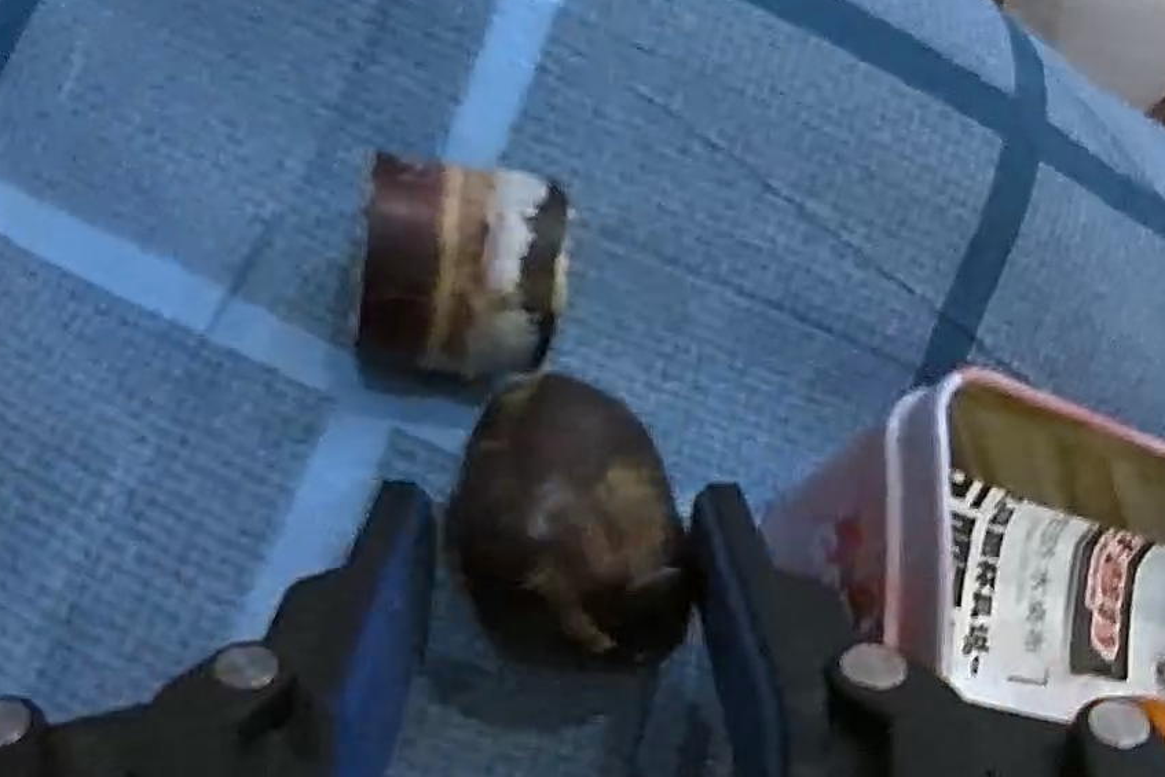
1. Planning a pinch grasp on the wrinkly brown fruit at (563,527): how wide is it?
About 0.030 m
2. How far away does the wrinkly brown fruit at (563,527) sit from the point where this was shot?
About 0.101 m
